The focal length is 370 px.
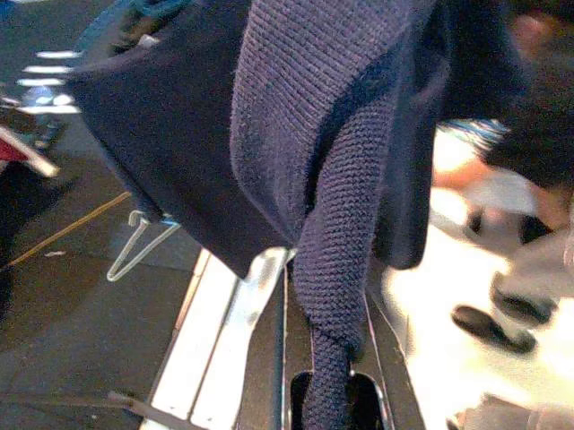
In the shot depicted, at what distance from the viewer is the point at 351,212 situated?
0.219ft

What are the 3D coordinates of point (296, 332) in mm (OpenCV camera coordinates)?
(1, 23, 70)

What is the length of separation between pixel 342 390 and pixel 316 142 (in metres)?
0.045

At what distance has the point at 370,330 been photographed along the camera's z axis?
73mm

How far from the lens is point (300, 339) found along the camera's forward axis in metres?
0.069

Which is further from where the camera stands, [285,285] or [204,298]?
[204,298]

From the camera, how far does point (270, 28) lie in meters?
0.072

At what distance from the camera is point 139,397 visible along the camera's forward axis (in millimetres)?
958

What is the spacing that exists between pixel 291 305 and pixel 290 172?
0.028 meters

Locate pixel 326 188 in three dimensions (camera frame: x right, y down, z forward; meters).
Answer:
(0.007, -0.005, 0.069)

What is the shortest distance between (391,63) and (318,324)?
50 millimetres

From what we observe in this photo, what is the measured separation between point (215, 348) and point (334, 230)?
3.142ft

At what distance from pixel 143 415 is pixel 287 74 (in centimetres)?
105.0

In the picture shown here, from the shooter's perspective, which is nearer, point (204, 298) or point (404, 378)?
point (404, 378)

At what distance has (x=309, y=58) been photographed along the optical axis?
68mm

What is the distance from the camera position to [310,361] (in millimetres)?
66

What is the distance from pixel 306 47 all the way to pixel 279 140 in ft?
0.066

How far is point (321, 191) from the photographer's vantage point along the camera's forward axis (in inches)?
2.76

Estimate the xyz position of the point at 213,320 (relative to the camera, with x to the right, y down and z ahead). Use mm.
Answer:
(-202, 286, 981)

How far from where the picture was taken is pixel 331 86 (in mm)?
66

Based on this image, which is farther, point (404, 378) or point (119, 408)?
point (119, 408)
